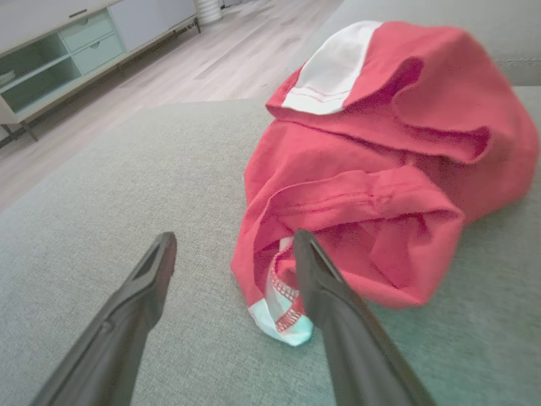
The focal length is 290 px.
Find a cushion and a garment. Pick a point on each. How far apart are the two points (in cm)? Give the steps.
Cushion: at (535, 20), depth ≈ 38.0 cm
Garment: at (396, 153), depth ≈ 14.4 cm
Offset across the image ≈ 42.5 cm
Depth offset = 38.0 - 14.4 = 23.6 cm
Distance = sqrt(offset across the image^2 + depth offset^2) = sqrt(42.5^2 + 23.6^2) = 48.6 cm
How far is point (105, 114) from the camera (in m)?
1.811
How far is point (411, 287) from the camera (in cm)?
13.0
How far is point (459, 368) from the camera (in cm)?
11.9
